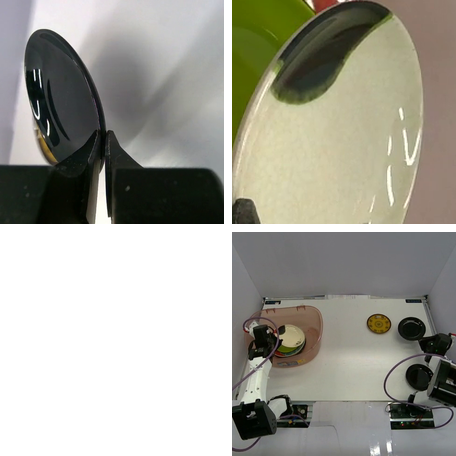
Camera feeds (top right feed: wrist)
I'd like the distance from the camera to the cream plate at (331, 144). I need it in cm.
Around 19.3 cm.

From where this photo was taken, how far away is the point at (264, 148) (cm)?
It's roughly 15.7 cm from the lens.

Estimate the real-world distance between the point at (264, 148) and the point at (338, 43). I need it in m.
~0.054 m

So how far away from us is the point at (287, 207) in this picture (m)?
Close to 0.173 m.

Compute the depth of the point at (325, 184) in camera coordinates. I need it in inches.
Somewhere near 7.6 in.

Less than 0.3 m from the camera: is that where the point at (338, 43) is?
yes

